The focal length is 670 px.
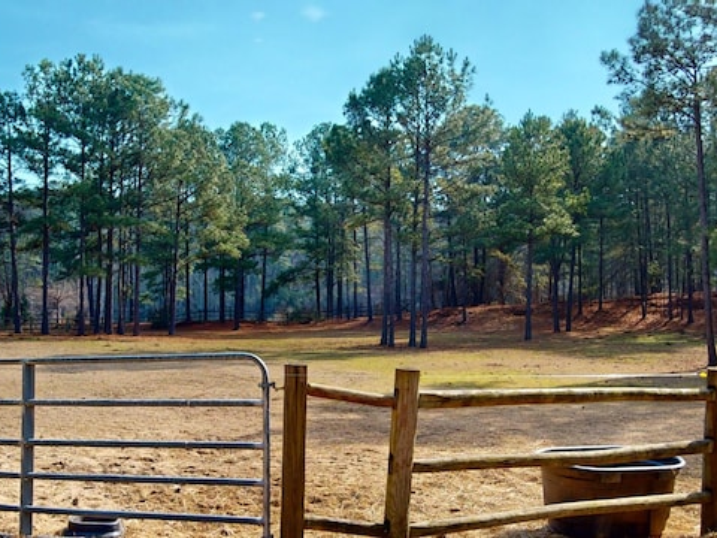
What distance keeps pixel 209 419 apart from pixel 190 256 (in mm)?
34490

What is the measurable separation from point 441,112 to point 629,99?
348 inches

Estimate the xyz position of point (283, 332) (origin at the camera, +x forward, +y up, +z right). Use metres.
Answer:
(46.56, -4.42, -5.27)

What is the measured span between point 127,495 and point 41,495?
738mm

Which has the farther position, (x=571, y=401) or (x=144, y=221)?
(x=144, y=221)

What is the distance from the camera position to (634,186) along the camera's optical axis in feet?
139

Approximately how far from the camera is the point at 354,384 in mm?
15875

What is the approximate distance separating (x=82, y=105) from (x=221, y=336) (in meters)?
16.5

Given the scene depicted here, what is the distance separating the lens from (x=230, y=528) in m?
5.13

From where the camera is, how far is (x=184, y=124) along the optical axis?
4076 cm

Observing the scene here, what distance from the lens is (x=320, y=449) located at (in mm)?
8237

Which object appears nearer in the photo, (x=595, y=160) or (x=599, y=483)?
(x=599, y=483)

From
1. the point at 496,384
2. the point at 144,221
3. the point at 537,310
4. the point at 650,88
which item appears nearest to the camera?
the point at 496,384

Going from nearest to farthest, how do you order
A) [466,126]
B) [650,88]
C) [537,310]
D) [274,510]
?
[274,510] < [650,88] < [466,126] < [537,310]

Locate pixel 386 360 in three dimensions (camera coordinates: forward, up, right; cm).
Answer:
(2436, -331, 98)

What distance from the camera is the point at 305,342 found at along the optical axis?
35.5 metres

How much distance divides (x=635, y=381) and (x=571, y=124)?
25.6m

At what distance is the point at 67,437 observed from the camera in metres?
8.47

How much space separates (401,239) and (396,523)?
2853cm

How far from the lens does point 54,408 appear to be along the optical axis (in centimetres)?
1072

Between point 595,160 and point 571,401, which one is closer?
point 571,401

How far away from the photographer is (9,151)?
36.7 meters

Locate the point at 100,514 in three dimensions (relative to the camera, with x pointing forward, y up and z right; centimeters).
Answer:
(417, -156, -164)
